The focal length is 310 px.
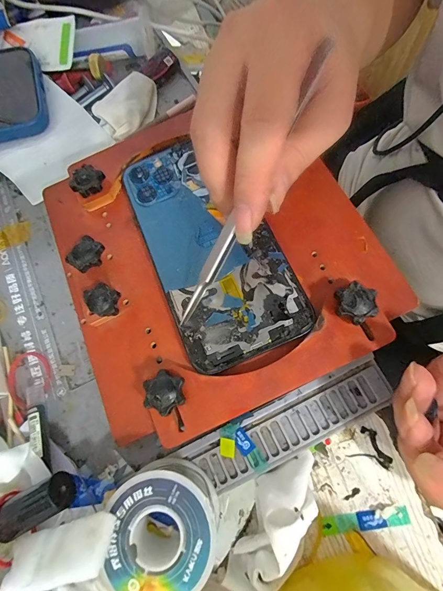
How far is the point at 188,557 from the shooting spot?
0.14 metres

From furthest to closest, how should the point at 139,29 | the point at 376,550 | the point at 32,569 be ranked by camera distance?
the point at 139,29, the point at 376,550, the point at 32,569

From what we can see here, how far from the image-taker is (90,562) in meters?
0.12

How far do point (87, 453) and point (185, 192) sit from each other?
17.7 cm

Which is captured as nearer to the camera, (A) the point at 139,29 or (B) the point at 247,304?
(B) the point at 247,304

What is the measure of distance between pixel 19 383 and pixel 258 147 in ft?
0.67

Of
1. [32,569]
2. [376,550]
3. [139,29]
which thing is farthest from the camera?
[139,29]

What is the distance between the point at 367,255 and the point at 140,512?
18.8 centimetres

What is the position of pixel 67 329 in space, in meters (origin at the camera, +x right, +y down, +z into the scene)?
(-0.106, 0.023, 0.212)

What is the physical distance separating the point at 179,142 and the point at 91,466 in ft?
0.73

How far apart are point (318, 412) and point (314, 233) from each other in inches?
4.35

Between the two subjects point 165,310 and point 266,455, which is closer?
point 266,455

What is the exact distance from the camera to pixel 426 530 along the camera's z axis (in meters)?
0.16

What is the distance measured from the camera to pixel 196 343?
0.18 m

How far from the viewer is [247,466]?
17.4cm

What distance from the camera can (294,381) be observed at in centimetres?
16.8

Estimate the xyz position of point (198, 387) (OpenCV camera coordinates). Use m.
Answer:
(-0.013, 0.052, 0.175)

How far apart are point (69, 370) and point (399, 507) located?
8.25 inches

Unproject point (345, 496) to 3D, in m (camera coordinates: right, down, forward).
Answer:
(0.069, 0.112, 0.171)

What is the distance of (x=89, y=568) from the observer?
12.1 centimetres

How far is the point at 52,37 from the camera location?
264 millimetres

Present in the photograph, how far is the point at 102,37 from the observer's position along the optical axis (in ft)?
0.88

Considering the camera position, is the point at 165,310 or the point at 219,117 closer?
the point at 219,117
